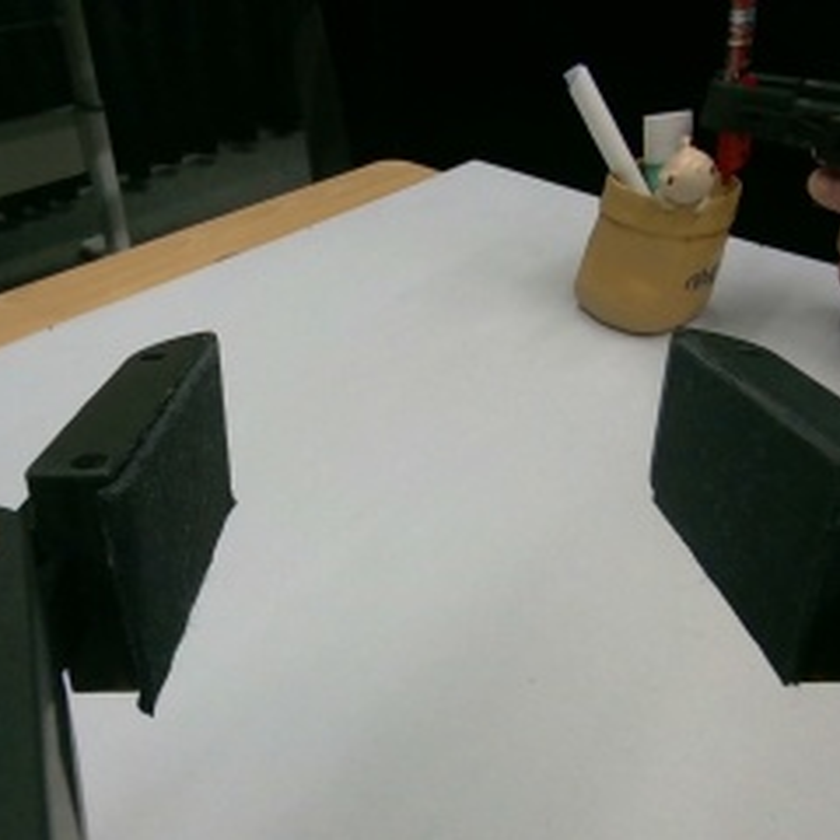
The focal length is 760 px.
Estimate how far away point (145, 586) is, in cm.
8.1
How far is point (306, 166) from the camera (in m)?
2.549
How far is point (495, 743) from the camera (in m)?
0.236
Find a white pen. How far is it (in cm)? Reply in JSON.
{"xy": [579, 78], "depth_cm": 39.3}
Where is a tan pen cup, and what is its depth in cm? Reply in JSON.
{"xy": [652, 257], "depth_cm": 40.5}
